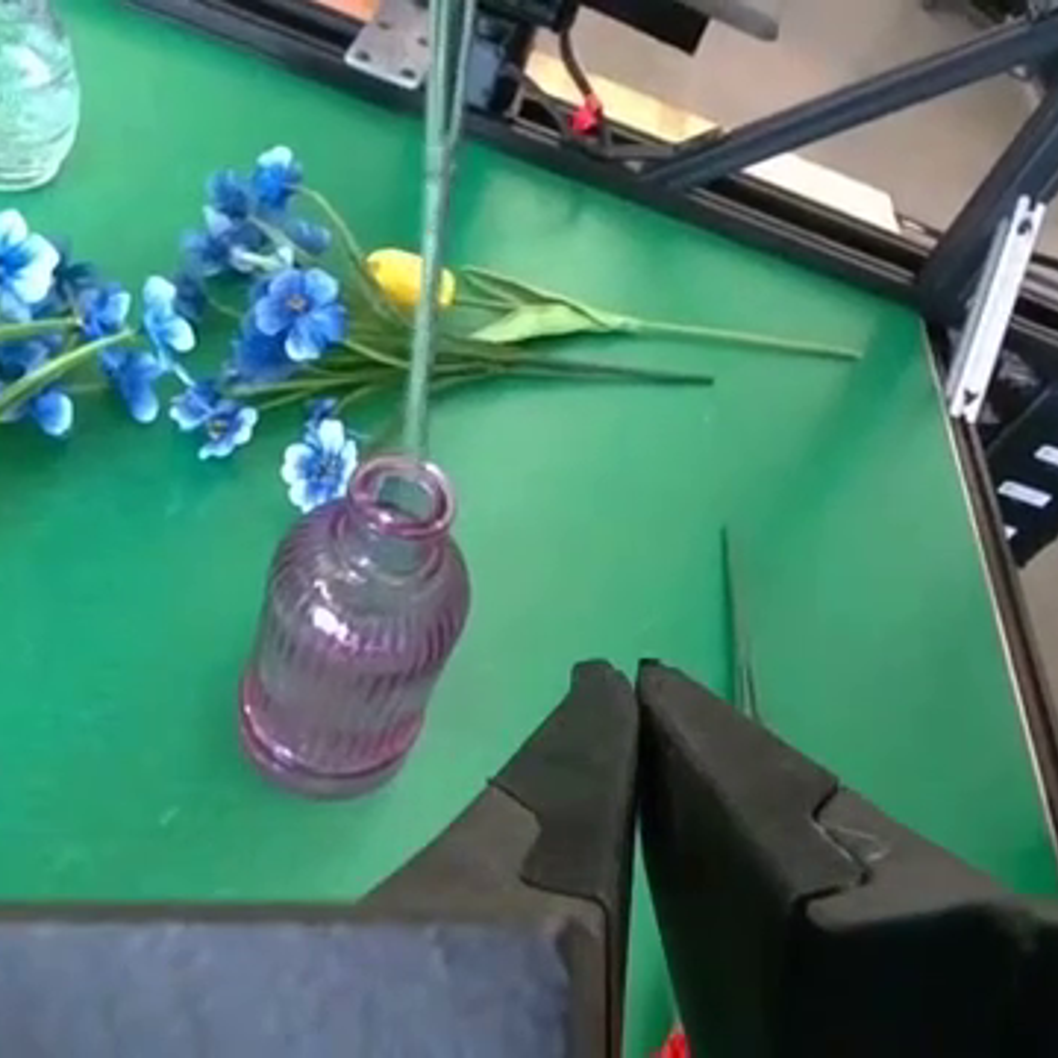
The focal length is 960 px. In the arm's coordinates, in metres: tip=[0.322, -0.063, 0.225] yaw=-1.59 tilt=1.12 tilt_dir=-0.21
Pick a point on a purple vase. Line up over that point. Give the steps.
Purple vase: pixel (371, 589)
Where the gripper would land: below the picture
Error right in the picture ≈ -0.017 m
Error up in the picture ≈ 0.108 m
Picture right, in the arm's axes = (cos(yaw), sin(yaw)) = (cos(-1.59), sin(-1.59)) = (-0.019, -1.000)
Picture up, in the arm's axes = (-sin(yaw), cos(yaw)) = (1.000, -0.019)
Move = error right × picture right + error up × picture up = -0.017 × (-0.019, -1.000) + 0.108 × (1.000, -0.019) = (0.108, 0.015) m
Target = tip + move = (0.322, -0.063) + (0.108, 0.015) = (0.430, -0.048) m
Distance to move = √(0.108² + 0.015²) = 0.109 m
Lined up to begin with (within 0.02 m)? 0.109 ≥ 0.02, so no
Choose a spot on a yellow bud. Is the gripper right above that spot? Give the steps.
Yellow bud: pixel (398, 265)
Where the gripper would land: below the picture
Error right in the picture ≈ -0.023 m
Error up in the picture ≈ 0.365 m
Picture right, in the arm's axes = (cos(yaw), sin(yaw)) = (cos(-1.59), sin(-1.59)) = (-0.019, -1.000)
Picture up, in the arm's axes = (-sin(yaw), cos(yaw)) = (1.000, -0.019)
Move = error right × picture right + error up × picture up = -0.023 × (-0.019, -1.000) + 0.365 × (1.000, -0.019) = (0.365, 0.016) m
Target = tip + move = (0.322, -0.063) + (0.365, 0.016) = (0.687, -0.047) m
Distance to move = √(0.365² + 0.016²) = 0.365 m
Lined up (within 0.02 m)? 0.365 ≥ 0.02, so no
